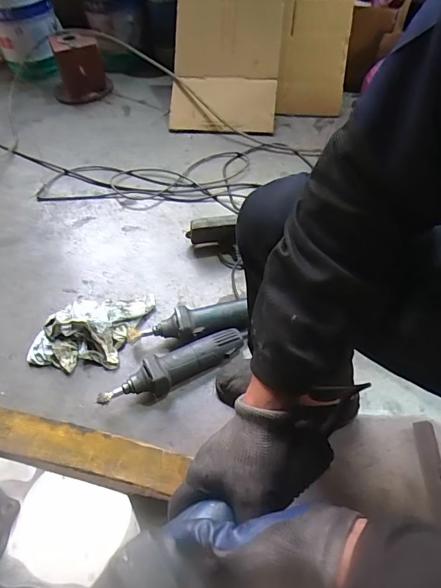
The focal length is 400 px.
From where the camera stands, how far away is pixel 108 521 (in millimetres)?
558

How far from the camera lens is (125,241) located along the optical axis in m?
1.052

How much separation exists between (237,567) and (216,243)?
2.600 ft

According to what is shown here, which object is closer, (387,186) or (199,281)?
(387,186)

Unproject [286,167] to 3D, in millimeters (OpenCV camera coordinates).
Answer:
(197, -376, 1207)

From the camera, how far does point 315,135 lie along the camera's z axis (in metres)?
1.299

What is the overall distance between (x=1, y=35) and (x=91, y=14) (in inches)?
13.65

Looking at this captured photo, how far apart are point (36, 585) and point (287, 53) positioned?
1.336 metres

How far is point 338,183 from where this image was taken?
32.8 centimetres

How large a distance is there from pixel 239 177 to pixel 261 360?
2.994 feet

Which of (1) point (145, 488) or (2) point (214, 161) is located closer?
(1) point (145, 488)

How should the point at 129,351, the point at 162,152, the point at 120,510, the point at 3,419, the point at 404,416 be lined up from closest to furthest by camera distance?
the point at 120,510 → the point at 3,419 → the point at 404,416 → the point at 129,351 → the point at 162,152

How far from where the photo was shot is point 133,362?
0.837m

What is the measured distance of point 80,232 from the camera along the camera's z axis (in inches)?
42.35

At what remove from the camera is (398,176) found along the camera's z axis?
0.299 metres

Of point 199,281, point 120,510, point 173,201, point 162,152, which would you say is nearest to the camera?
point 120,510

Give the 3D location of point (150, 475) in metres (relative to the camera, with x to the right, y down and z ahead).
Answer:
(-0.104, 0.268, 0.599)

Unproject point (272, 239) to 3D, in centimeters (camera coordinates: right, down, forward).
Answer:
(5.7, -5.9, 44.1)

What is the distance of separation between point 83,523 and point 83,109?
1406mm

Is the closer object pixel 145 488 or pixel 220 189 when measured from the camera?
pixel 145 488

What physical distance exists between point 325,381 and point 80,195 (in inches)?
40.83

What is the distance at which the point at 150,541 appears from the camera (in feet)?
1.149

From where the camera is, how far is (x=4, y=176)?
122.9 cm
